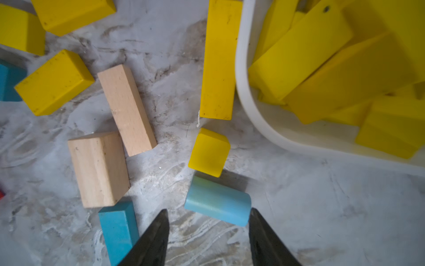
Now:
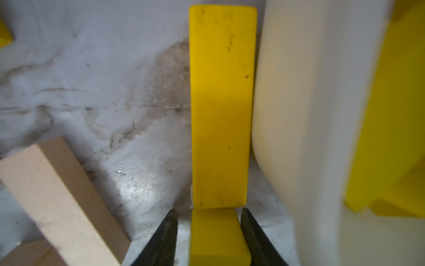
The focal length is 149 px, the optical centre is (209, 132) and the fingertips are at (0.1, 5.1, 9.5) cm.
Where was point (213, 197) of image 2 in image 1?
[211, 110]
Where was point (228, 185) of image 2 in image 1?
[221, 104]
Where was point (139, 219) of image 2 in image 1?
[164, 129]
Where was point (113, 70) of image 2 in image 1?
[163, 33]
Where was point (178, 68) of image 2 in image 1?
[199, 35]
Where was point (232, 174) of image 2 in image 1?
[224, 96]
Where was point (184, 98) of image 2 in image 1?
[200, 53]
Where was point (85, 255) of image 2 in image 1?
[134, 139]
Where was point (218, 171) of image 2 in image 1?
[216, 94]
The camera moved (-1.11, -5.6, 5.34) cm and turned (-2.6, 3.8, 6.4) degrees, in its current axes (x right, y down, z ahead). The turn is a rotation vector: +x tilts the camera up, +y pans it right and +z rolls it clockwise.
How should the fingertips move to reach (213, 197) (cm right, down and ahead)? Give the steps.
Match in image 1: (211, 110)
Lens distortion: small, but non-square pixels can throw off triangulation
Estimated depth ~ 7.9 cm
Right of the camera ~ 0.2 cm
Down from the camera ~ 3.2 cm
From the fingertips = (right, down, depth) - fingertips = (0.2, 3.2, 7.9) - (0.1, 5.1, 9.5) = (0.1, -1.9, -1.6) cm
If I closed now, would that point be between the fingertips? no
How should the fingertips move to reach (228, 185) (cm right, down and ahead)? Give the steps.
Match in image 1: (221, 104)
Lens distortion: small, but non-square pixels can throw off triangulation
Estimated depth ~ 7.8 cm
Right of the camera ~ 1.0 cm
Down from the camera ~ 2.6 cm
From the fingertips = (right, down, depth) - fingertips = (1.0, 2.6, 7.8) - (0.1, 5.1, 9.5) = (0.9, -2.5, -1.7) cm
If I closed now, would that point be between the fingertips? no
